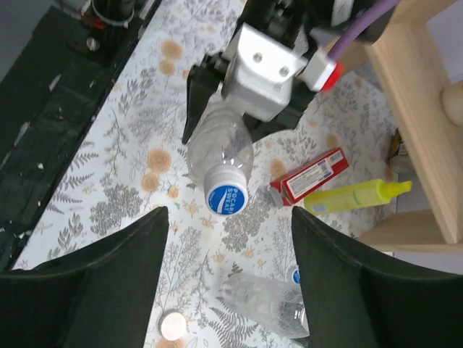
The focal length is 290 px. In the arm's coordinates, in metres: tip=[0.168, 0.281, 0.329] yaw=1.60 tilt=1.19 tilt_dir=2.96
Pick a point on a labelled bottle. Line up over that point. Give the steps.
Labelled bottle: at (221, 154)
Spot straight below the gripper: (133, 239)
Offset right in the picture ≈ 0.020 m
Offset up in the picture ≈ 0.053 m
Picture right, in the arm's axes = (cos(yaw), sin(yaw)) = (cos(1.60), sin(1.60)) = (-0.029, 1.000)
Picture up, in the arm's axes = (-sin(yaw), cos(yaw)) = (-1.000, -0.029)
Move = offset right · picture right + offset up · picture up = 0.020 · (-0.029, 1.000) + 0.053 · (-1.000, -0.029) = (-0.054, 0.018) m
Goal = tip + move = (0.168, 0.281) + (-0.054, 0.018) = (0.114, 0.299) m
Distance to move = √((-0.054)² + 0.018²) = 0.057 m
Already lined up (within 0.02 m)? 0.057 ≥ 0.02, so no
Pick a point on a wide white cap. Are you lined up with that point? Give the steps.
Wide white cap: at (226, 183)
Spot straight below the gripper: (133, 239)
Offset right in the picture ≈ 0.013 m
Offset up in the picture ≈ 0.025 m
Picture right, in the arm's axes = (cos(yaw), sin(yaw)) = (cos(1.60), sin(1.60)) = (-0.029, 1.000)
Picture up, in the arm's axes = (-sin(yaw), cos(yaw)) = (-1.000, -0.029)
Move = offset right · picture right + offset up · picture up = 0.013 · (-0.029, 1.000) + 0.025 · (-1.000, -0.029) = (-0.025, 0.012) m
Goal = tip + move = (0.168, 0.281) + (-0.025, 0.012) = (0.143, 0.293) m
Distance to move = √((-0.025)² + 0.012²) = 0.028 m
Lined up (within 0.02 m)? 0.028 ≥ 0.02, so no
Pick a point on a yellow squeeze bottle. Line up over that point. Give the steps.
Yellow squeeze bottle: at (373, 192)
Spot straight below the gripper: (133, 239)
Offset right in the picture ≈ 0.334 m
Offset up in the picture ≈ 0.073 m
Picture right, in the arm's axes = (cos(yaw), sin(yaw)) = (cos(1.60), sin(1.60)) = (-0.029, 1.000)
Picture up, in the arm's axes = (-sin(yaw), cos(yaw)) = (-1.000, -0.029)
Move = offset right · picture right + offset up · picture up = 0.334 · (-0.029, 1.000) + 0.073 · (-1.000, -0.029) = (-0.083, 0.332) m
Goal = tip + move = (0.168, 0.281) + (-0.083, 0.332) = (0.085, 0.613) m
Distance to move = √((-0.083)² + 0.332²) = 0.342 m
Already lined up (within 0.02 m)? 0.342 ≥ 0.02, so no
